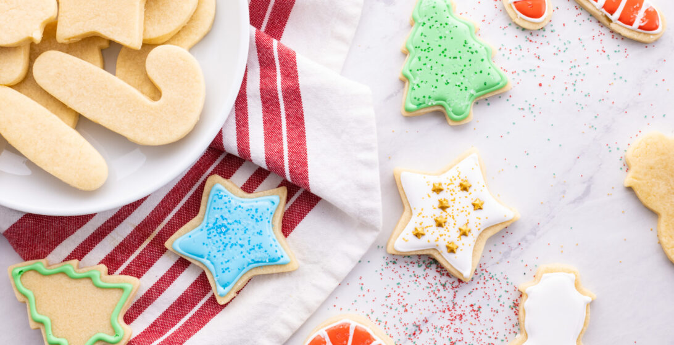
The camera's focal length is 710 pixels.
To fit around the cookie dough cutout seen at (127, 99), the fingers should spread 49 mm.
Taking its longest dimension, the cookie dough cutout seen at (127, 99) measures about 90 mm.
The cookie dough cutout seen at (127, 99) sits 378 mm from the camera.
